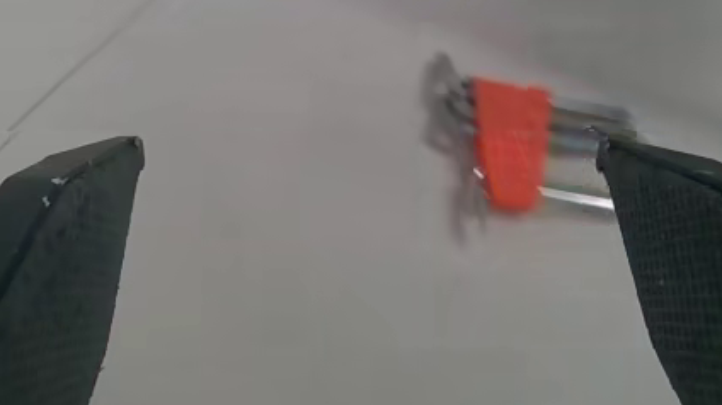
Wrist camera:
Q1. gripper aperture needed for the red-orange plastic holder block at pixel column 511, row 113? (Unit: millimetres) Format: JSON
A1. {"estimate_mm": 23}

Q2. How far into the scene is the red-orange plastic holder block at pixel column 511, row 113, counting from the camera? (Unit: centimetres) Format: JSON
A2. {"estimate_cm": 22.9}

